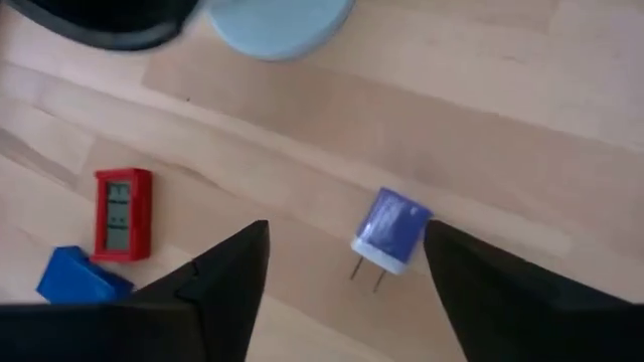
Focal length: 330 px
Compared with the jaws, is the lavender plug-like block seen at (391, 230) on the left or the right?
It's right for the lavender plug-like block seen at (391, 230).
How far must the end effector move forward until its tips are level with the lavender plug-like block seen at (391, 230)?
1.6 in or so.
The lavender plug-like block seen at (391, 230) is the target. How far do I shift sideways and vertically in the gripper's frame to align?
To center the lavender plug-like block seen at (391, 230) on the tool axis, the gripper moves 0.9 in right and 0.9 in down.
